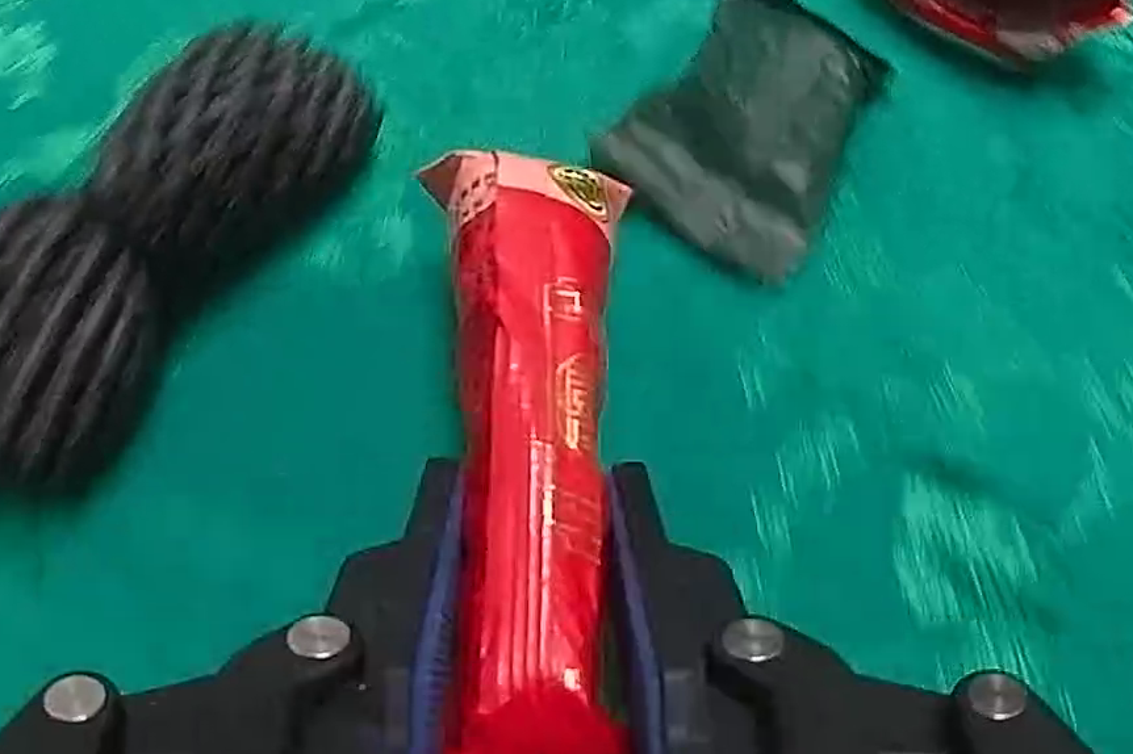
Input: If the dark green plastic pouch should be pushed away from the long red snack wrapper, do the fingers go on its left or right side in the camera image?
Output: Left
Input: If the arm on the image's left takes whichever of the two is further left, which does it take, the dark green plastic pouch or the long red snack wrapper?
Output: The long red snack wrapper
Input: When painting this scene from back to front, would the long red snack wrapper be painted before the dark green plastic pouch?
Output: No
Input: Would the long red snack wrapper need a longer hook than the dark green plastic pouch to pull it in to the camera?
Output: No
